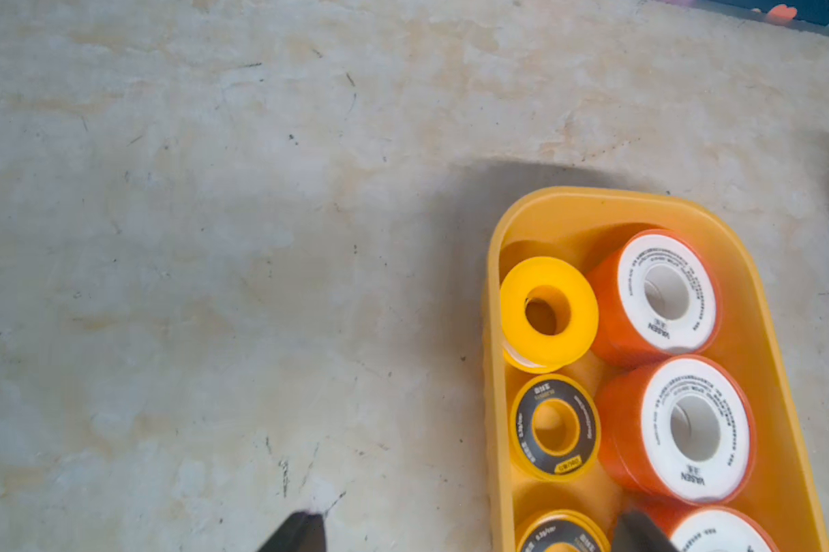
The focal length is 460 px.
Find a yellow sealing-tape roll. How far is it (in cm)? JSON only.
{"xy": [549, 296], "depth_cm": 26.9}
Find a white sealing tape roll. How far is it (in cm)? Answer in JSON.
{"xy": [722, 543], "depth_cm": 22.2}
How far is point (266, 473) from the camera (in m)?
0.237
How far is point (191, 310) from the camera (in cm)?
25.5
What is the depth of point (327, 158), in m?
0.305
